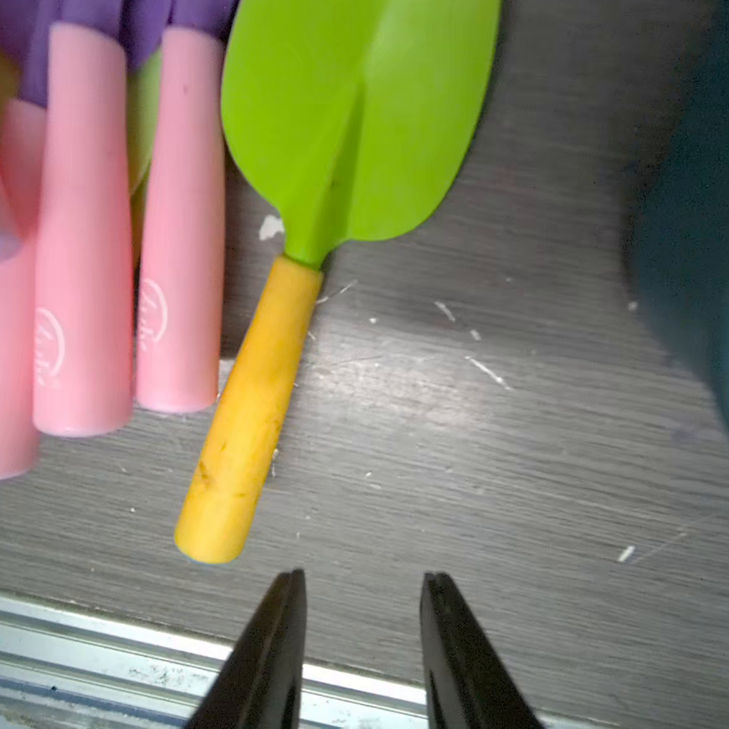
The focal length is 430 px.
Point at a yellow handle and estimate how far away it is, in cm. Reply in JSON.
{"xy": [241, 442], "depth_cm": 14.0}
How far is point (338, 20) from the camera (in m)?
0.12
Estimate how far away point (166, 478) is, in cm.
18.6
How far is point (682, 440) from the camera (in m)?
0.16
